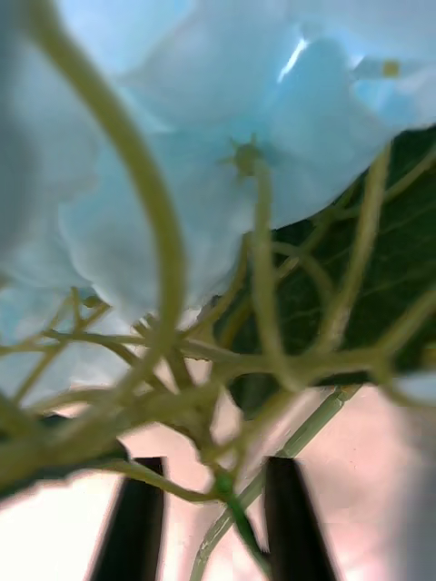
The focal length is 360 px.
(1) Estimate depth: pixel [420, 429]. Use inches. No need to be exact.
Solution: About 5 in.
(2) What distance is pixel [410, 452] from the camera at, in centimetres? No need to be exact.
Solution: About 14 cm.
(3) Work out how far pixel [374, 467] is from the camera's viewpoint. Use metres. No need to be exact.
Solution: About 0.14 m.
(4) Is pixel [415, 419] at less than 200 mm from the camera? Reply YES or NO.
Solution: YES.
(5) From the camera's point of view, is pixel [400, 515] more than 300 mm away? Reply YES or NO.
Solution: NO.
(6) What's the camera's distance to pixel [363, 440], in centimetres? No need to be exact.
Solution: About 14 cm.
